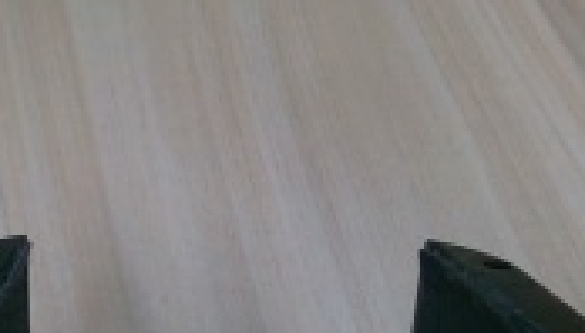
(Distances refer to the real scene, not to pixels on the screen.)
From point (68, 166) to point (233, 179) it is 3.5 cm.
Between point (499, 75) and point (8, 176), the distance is 11.5 cm.
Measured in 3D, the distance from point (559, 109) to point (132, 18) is 10.1 cm.
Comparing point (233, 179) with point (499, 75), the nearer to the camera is point (233, 179).
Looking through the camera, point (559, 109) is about 18.2 cm away.
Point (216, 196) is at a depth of 15.4 cm.
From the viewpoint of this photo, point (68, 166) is 15.1 cm away.
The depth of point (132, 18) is 17.5 cm.
